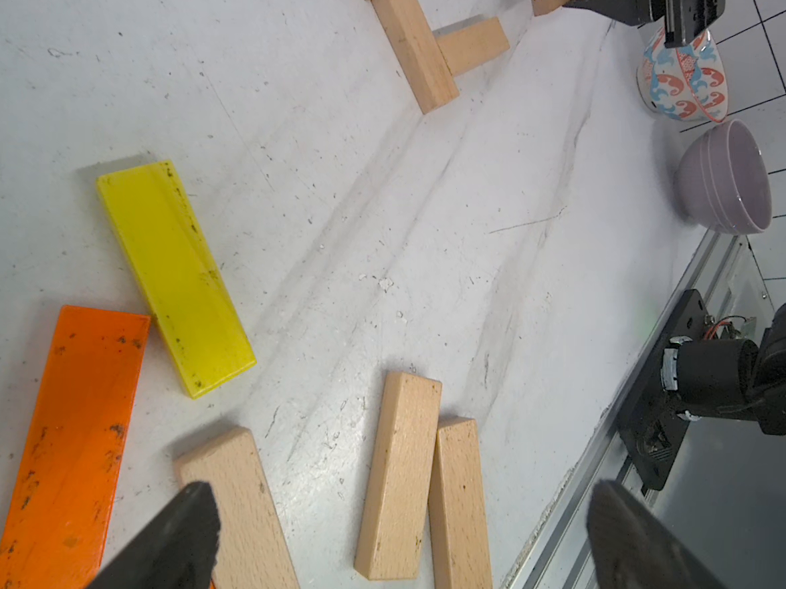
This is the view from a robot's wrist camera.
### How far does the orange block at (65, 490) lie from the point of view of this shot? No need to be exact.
0.15 meters

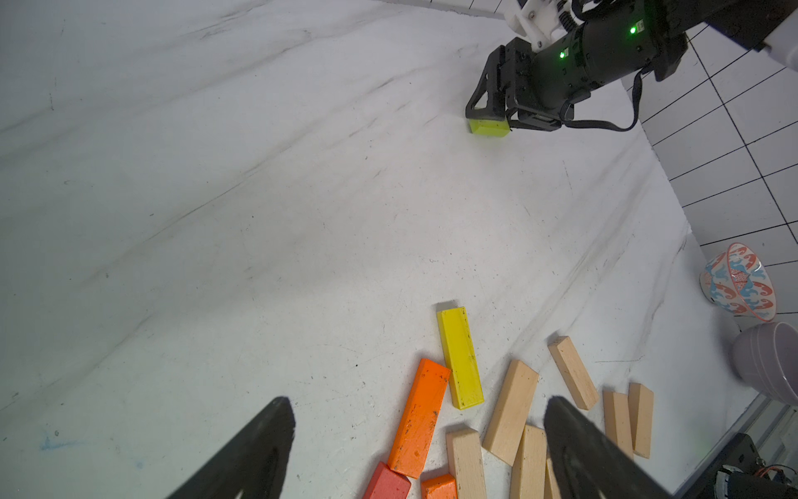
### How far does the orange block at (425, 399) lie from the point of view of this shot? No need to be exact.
0.26 meters

